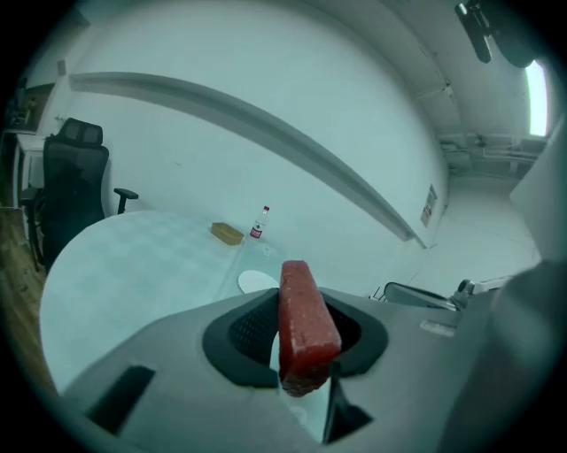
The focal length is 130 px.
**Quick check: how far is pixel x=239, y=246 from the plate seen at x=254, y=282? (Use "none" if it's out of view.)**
Around 10.5 inches.

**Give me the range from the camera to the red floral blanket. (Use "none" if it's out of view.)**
none

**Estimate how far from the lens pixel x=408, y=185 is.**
That's 43.8 inches.

